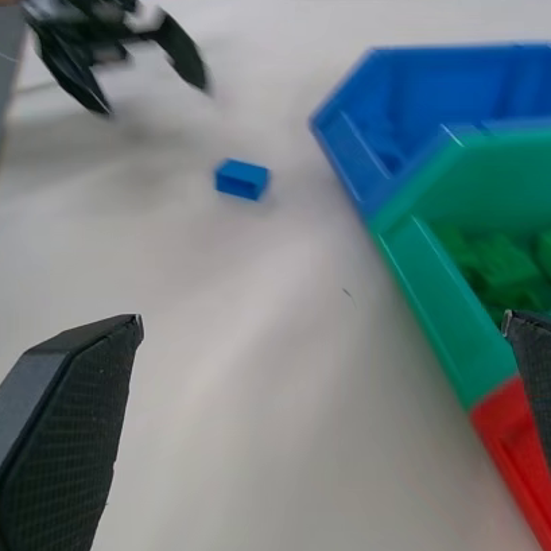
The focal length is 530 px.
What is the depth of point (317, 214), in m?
0.335
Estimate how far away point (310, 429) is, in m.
0.231
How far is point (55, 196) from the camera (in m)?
0.335
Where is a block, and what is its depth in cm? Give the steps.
Pixel: (244, 179)
Edges: (215, 173), (266, 185)
Apparent span = √((266 - 215)² + (185 - 173)²) = 52 px
Real span ≈ 3.3 cm
Distance = focal length × real span / apparent span = 530 × 3.3 / 52 = 33.6 cm
